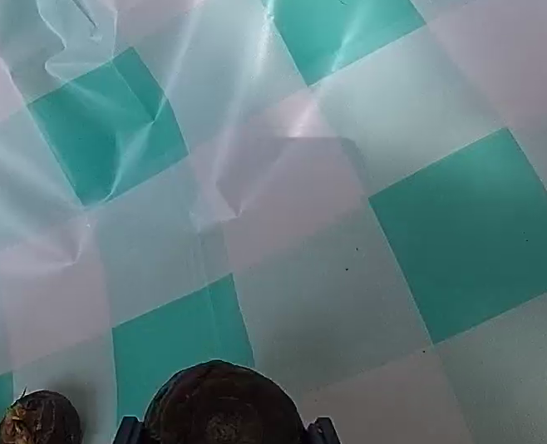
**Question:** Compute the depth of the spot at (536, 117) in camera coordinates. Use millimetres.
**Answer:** 160 mm.

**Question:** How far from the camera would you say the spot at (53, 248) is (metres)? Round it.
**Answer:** 0.22 m.

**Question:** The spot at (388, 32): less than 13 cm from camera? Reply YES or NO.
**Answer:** NO.

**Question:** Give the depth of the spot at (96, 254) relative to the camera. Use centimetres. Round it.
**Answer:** 21 cm.

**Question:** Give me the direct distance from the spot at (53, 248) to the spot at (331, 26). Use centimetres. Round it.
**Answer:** 15 cm.

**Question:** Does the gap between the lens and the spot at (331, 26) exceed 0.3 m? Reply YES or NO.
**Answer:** NO.

